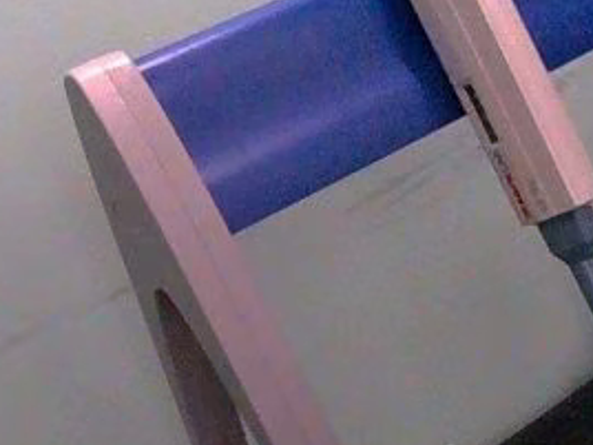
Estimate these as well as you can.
In the comparison between the point at (523,249) and the point at (74,322), the closer to the camera is the point at (74,322).
Of the point at (87,423) and the point at (552,370), the shallower in depth is the point at (87,423).
The point at (552,370) and the point at (386,423) are 4.0 in apart.
The range from the camera to the point at (344,353) is 17.0 in.
Going straight from the point at (567,306) to the point at (523,249) covers 1.8 in.
From the point at (74,322) to the point at (87,423) it is 1.9 in.
In camera coordinates, the point at (386,423) has a depth of 17.5 in.
